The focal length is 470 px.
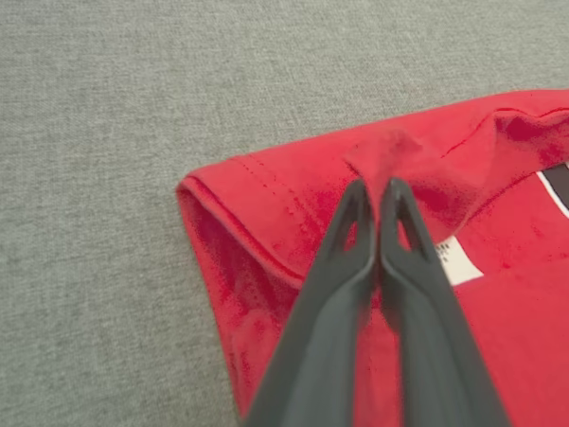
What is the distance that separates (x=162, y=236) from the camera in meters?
0.146

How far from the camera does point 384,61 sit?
20.0cm

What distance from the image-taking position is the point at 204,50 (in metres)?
0.185

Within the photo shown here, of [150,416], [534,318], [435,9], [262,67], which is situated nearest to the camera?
[150,416]

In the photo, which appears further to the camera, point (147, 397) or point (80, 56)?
point (80, 56)

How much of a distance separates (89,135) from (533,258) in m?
0.160

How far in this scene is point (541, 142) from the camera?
0.180 meters

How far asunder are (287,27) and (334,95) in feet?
0.137

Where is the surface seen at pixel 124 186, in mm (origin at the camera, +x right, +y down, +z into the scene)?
(-48, -8, 151)

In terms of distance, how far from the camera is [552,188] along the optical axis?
0.181 metres

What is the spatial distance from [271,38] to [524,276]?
0.139 m

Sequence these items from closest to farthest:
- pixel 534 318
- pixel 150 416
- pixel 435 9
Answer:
pixel 150 416 → pixel 534 318 → pixel 435 9

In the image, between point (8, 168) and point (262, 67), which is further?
point (262, 67)

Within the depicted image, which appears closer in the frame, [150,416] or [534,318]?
[150,416]

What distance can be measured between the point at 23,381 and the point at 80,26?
0.125 metres

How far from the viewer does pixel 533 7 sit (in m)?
0.257

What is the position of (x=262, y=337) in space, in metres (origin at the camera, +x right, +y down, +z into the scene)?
(-0.005, 0.033, 0.130)

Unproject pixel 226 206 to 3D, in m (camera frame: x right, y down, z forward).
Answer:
(-0.017, -0.002, 0.141)

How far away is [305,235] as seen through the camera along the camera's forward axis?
5.46 inches

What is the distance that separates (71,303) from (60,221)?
0.025 metres

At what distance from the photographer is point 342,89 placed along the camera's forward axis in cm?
18.7

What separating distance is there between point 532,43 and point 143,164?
0.705 ft

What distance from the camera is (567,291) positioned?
0.512ft
